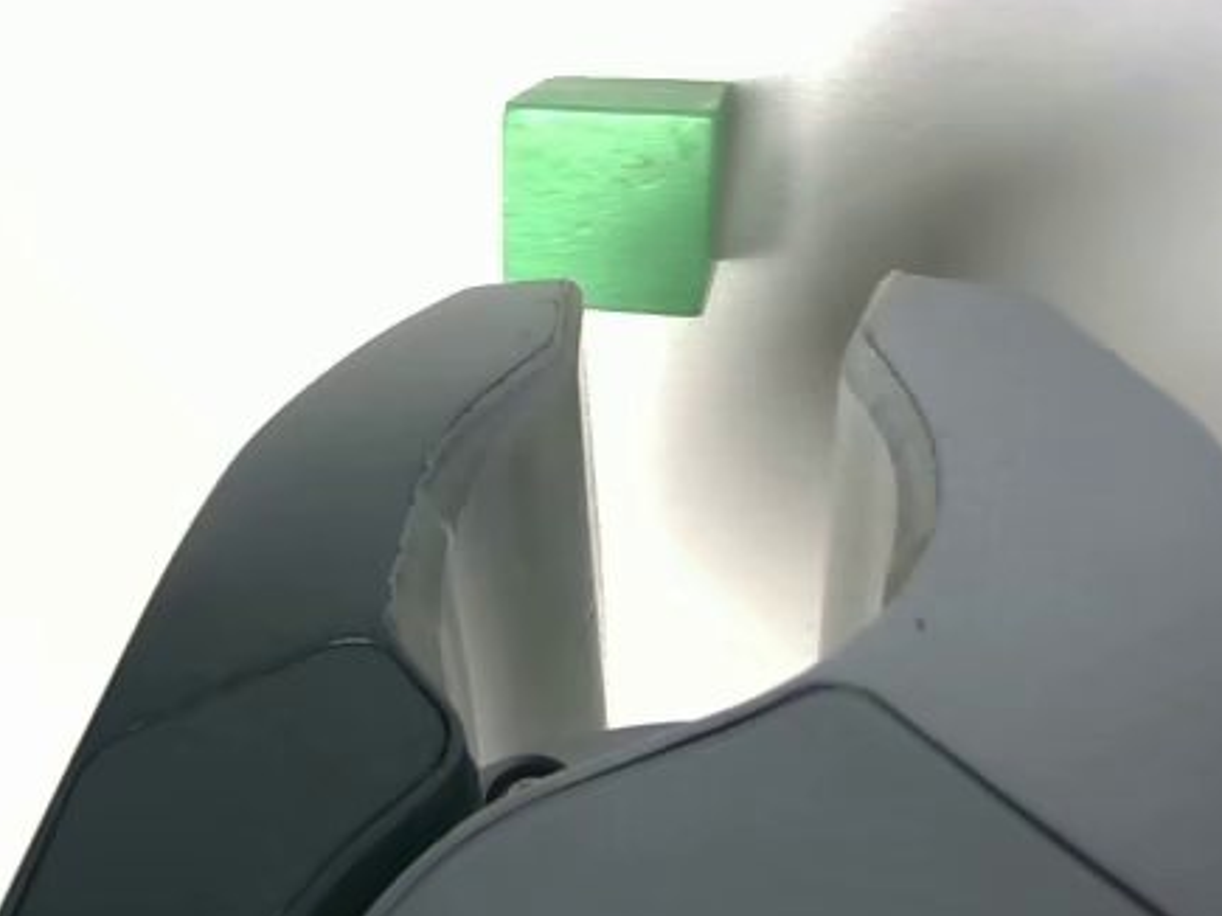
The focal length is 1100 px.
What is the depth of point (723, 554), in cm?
27.8
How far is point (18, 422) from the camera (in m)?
0.31
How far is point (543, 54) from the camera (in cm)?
23.7
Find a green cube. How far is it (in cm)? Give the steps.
Pixel: (611, 161)
Edges: (504, 190), (714, 199)
Size in the image = sqrt((714 - 504)^2 + (199 - 190)^2) = 210 px
Physical size ≈ 4.1 cm
Depth = focal length * physical size / size in the image = 1100 * 4.1 / 210 = 21.5 cm
